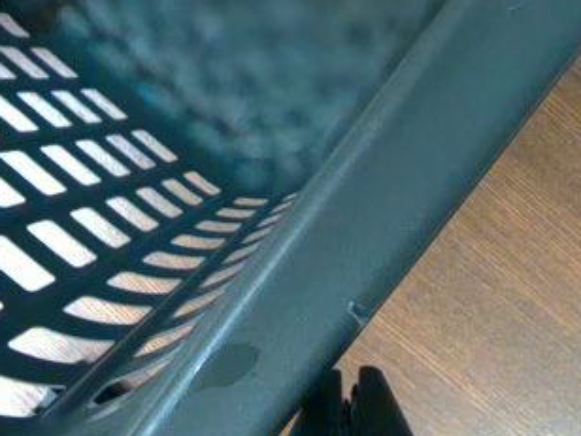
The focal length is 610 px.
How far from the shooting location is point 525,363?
344 millimetres

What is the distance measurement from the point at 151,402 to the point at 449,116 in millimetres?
58

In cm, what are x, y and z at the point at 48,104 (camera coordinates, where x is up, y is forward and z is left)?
(5.4, 29.9, 11.3)

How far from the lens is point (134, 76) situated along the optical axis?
1.148 ft

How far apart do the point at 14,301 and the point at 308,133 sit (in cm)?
18.0

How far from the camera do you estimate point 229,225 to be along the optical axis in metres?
0.304

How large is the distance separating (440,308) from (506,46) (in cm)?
29.4

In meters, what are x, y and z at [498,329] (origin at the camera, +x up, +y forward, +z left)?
(-0.064, 0.345, -0.120)

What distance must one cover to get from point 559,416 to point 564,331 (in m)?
0.050

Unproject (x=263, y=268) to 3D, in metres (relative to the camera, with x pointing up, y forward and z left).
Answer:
(-0.007, 0.084, 0.003)

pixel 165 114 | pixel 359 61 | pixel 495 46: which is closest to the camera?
pixel 495 46

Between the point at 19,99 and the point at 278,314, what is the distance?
0.809ft

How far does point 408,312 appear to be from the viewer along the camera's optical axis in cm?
35.7

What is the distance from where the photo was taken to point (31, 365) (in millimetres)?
174

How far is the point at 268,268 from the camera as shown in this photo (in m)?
0.083

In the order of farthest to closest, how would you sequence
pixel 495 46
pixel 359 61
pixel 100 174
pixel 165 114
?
pixel 165 114 > pixel 359 61 > pixel 100 174 > pixel 495 46

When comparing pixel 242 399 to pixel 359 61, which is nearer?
pixel 242 399

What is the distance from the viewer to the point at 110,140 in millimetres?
310

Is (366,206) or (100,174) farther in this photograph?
(100,174)

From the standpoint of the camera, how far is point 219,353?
0.086m

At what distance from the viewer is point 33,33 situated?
346 mm

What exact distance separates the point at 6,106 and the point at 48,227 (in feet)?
0.250

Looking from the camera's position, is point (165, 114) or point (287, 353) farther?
point (165, 114)
